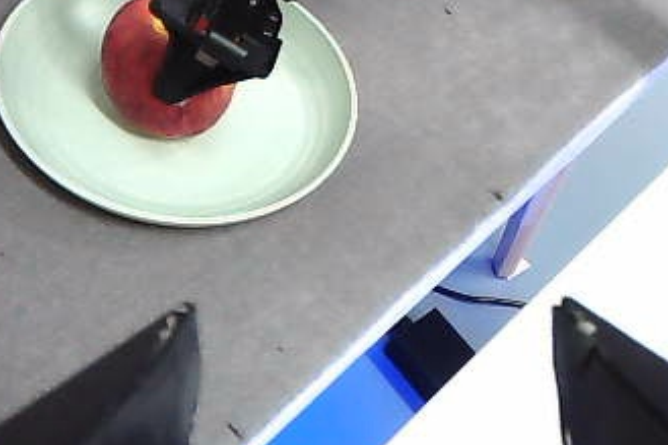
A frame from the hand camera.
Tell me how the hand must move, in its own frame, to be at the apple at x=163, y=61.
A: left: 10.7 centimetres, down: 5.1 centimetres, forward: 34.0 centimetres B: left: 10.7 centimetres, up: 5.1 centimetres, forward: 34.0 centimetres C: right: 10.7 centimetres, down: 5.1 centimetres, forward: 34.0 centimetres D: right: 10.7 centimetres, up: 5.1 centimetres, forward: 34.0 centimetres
A
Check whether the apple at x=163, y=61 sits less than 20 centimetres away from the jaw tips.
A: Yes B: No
B
